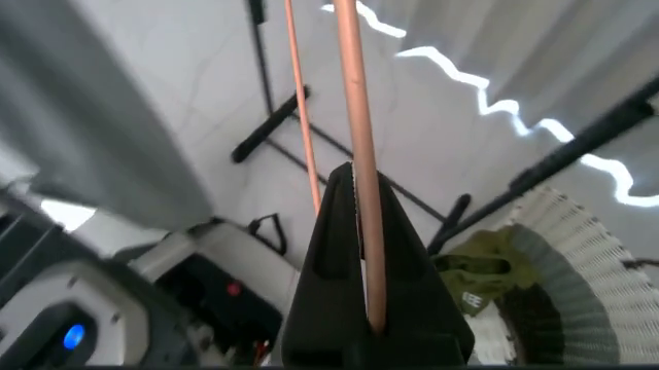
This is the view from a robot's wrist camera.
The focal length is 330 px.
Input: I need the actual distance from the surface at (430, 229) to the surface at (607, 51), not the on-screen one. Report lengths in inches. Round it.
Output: roughly 28 inches
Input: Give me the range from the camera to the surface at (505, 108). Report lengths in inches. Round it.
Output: Estimated at 51 inches.
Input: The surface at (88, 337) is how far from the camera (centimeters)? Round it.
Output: 33 centimeters, roughly.
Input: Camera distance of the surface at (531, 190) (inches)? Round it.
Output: Looks like 27 inches.
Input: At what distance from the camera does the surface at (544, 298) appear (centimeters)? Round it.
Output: It's roughly 89 centimeters from the lens.
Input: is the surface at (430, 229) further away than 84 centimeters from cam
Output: yes
